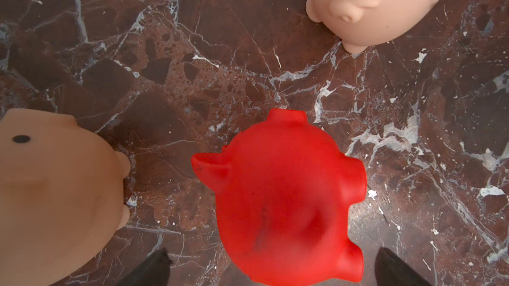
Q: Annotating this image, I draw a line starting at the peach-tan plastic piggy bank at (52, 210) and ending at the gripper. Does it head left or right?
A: right
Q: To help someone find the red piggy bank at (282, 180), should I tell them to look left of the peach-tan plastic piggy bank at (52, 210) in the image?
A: no
